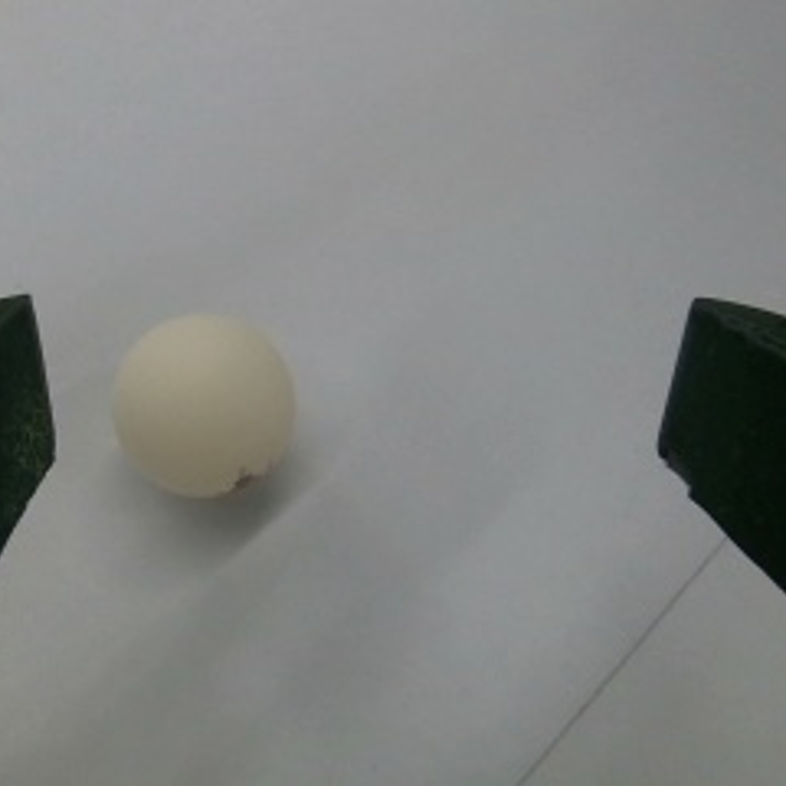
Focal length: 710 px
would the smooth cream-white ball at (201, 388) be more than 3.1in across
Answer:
Nope
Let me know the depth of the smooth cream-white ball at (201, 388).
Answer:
5.6in from the camera.
